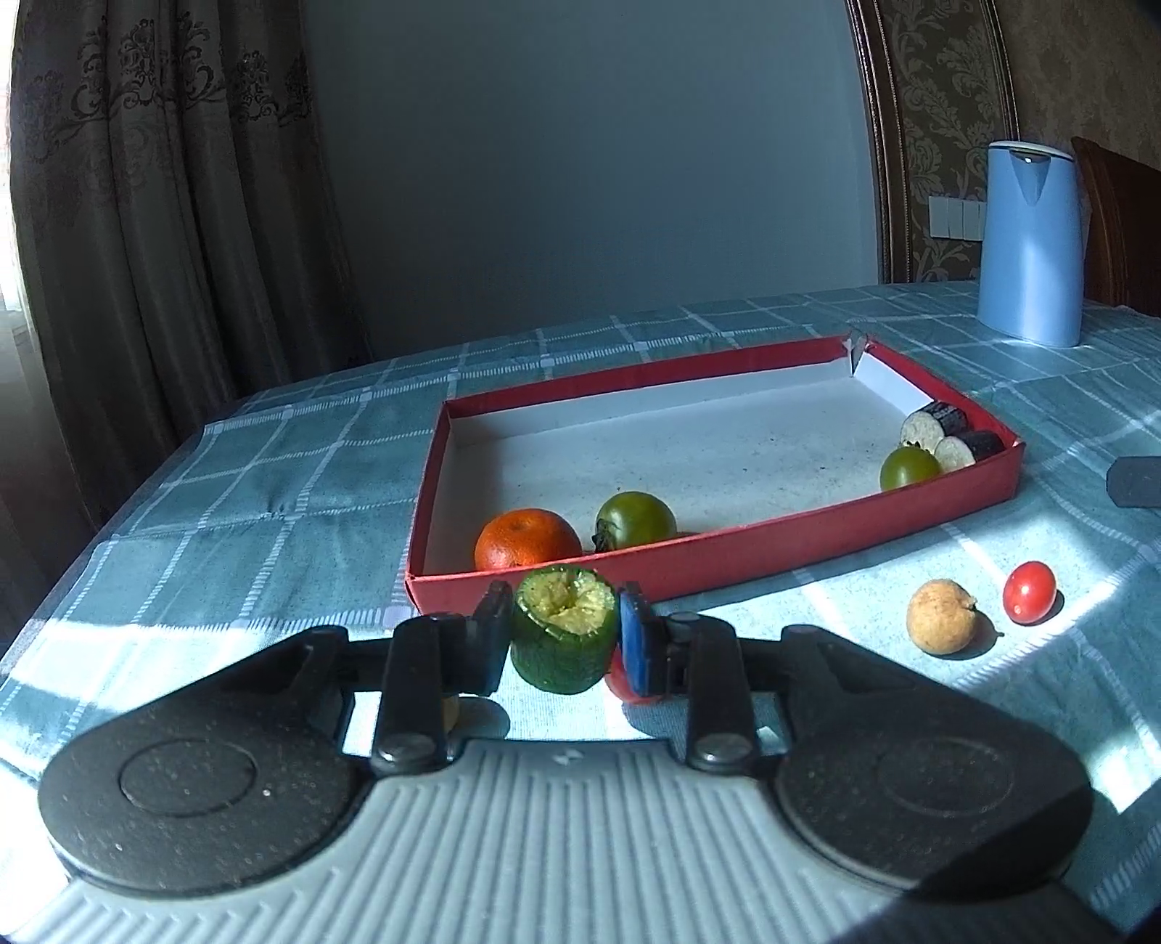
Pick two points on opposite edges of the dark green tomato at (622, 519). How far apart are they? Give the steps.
Actual size ≈ 3.3 cm
Edges: (595, 525), (671, 511)
Apparent size = sqrt((671 - 595)^2 + (525 - 511)^2) = 77 px
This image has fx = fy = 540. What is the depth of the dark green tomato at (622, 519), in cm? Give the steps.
Depth = focal length * actual size / apparent size = 540 * 3.3 / 77 = 23.1 cm
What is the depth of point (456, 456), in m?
0.354
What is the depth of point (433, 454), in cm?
30.2
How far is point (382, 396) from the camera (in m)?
0.506
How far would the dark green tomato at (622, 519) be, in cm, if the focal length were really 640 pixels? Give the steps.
Depth = focal length * actual size / apparent size = 640 * 3.3 / 77 = 27.4 cm
